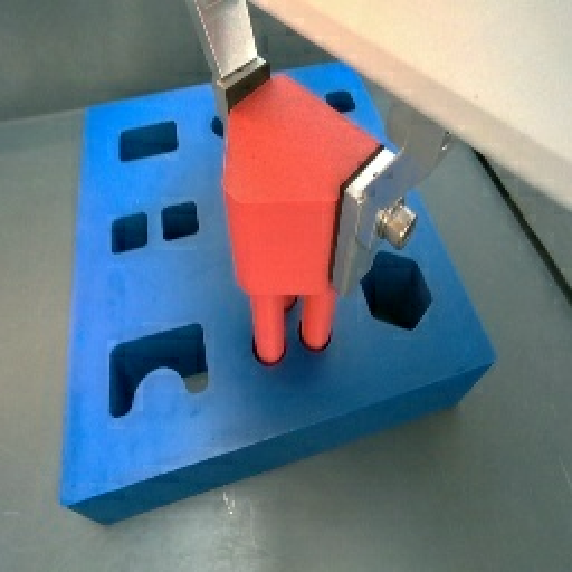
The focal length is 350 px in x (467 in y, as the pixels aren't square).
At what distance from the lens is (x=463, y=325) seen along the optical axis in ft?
0.66

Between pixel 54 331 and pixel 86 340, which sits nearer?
pixel 86 340

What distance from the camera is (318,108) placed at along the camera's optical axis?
0.13 m

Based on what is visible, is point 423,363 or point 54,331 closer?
point 423,363

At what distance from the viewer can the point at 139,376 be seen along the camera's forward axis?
8.42 inches

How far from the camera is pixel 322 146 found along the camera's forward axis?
122mm

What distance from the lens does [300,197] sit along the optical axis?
0.11m

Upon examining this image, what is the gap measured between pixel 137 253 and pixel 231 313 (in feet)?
0.23

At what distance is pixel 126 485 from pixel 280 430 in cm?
7.5

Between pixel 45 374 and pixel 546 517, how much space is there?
0.32m

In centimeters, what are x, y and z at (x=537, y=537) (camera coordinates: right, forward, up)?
(14.8, 19.8, -10.8)

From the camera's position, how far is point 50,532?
19.6 centimetres

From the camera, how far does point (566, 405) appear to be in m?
0.23

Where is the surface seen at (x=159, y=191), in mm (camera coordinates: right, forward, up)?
(-83, 242, 50)

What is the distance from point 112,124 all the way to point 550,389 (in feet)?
1.16

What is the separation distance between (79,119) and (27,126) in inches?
1.96

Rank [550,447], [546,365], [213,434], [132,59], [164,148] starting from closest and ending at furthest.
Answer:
[213,434], [550,447], [546,365], [164,148], [132,59]

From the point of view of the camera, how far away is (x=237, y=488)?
207mm

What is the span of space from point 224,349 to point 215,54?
110 mm

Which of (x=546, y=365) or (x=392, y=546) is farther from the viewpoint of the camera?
(x=546, y=365)

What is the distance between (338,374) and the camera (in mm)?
186

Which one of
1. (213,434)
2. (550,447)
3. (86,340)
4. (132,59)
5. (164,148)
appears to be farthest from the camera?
(132,59)

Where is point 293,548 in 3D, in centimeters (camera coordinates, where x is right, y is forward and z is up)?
(0.8, 19.4, -11.1)
